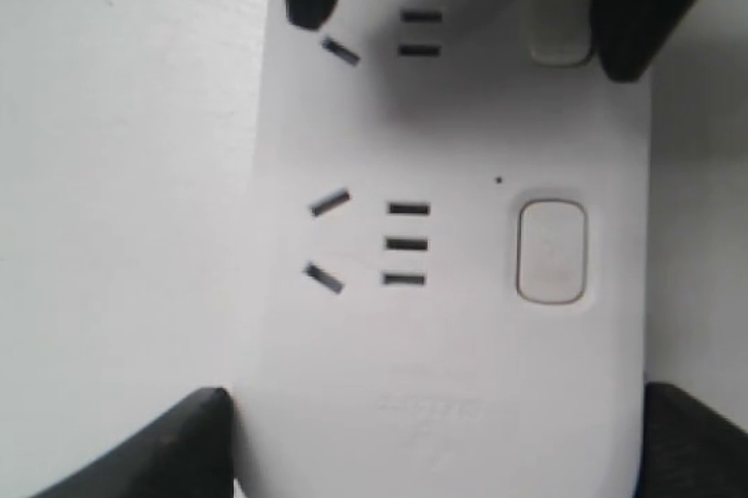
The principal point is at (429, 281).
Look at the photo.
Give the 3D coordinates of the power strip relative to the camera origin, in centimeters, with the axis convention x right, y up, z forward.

[0.2, -1.7, 11.1]

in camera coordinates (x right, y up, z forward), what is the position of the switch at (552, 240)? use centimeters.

[2.1, 0.7, 11.3]

